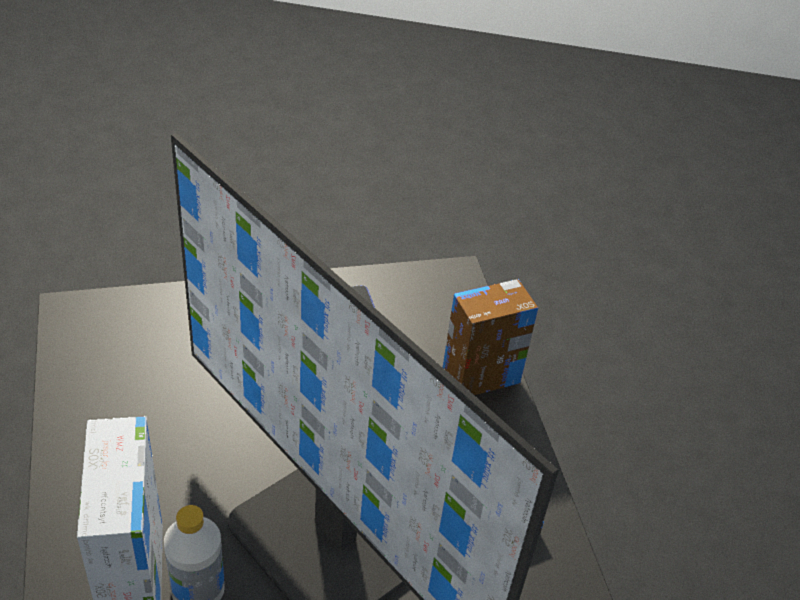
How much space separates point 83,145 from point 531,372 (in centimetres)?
154.4

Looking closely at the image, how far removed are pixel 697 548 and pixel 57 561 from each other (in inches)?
57.50

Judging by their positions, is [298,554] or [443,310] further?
[443,310]

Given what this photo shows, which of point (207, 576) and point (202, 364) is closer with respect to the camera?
point (207, 576)

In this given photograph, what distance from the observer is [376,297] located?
164.5cm

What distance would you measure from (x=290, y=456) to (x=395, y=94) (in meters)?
2.349

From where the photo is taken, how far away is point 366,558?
4.223 ft

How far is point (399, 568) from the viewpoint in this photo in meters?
1.151

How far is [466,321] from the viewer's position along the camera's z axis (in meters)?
1.410

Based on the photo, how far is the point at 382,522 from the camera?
44.62 inches

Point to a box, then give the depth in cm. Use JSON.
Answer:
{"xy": [120, 512], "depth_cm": 106.3}

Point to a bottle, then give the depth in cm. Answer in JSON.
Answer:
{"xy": [194, 556], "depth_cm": 115.2}

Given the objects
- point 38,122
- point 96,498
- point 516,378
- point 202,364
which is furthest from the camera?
point 38,122

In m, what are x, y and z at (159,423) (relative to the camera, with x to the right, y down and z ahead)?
(-0.337, 0.173, 1.428)

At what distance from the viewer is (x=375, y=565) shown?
4.203 feet

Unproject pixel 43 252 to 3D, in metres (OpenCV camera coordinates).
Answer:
(-0.960, -0.128, 2.745)

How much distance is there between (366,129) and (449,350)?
1.893 m

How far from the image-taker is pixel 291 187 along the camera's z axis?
3.029 metres

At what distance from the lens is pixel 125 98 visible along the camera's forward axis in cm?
329.6
